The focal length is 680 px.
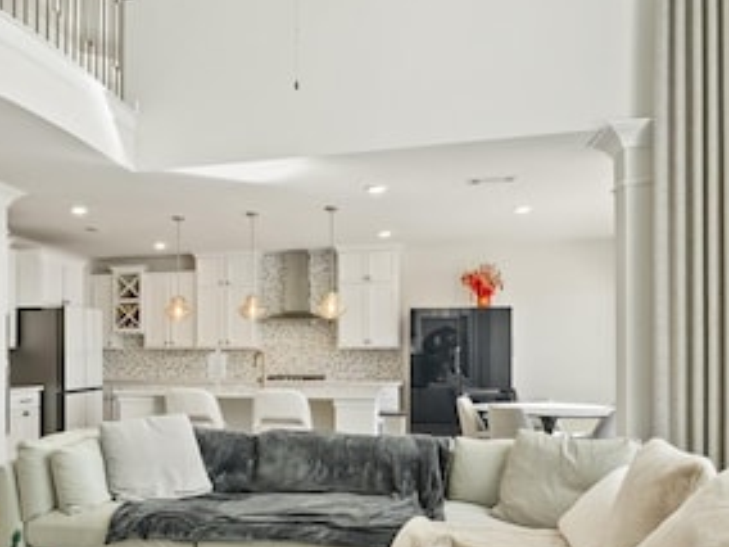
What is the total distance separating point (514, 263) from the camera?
856 cm

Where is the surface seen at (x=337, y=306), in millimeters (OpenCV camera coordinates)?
(-348, 383, 7471)

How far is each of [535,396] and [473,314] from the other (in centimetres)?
128

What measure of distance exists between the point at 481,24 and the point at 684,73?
1.16 metres

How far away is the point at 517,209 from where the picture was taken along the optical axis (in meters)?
6.79

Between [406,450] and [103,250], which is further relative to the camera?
[103,250]

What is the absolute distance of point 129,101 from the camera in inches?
192

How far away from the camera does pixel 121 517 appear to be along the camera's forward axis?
2.93 metres

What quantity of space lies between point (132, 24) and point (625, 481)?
4.33 metres

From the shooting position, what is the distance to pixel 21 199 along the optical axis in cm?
549

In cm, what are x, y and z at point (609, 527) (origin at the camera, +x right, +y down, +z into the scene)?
(84, 92, 257)

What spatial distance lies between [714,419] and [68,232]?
5.98m

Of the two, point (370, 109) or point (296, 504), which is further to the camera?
point (370, 109)

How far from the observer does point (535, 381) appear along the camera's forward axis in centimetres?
835

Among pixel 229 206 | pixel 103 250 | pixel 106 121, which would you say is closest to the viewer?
pixel 106 121

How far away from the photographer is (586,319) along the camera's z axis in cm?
845

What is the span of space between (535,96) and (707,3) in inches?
36.7

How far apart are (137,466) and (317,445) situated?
999 millimetres

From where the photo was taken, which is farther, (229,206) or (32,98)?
(229,206)

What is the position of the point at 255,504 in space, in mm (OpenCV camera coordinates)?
(-546, 1143, 3223)

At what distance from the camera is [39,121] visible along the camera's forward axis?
372 cm

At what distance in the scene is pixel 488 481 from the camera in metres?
3.69

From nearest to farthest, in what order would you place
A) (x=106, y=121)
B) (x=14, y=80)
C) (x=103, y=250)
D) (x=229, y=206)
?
(x=14, y=80), (x=106, y=121), (x=229, y=206), (x=103, y=250)
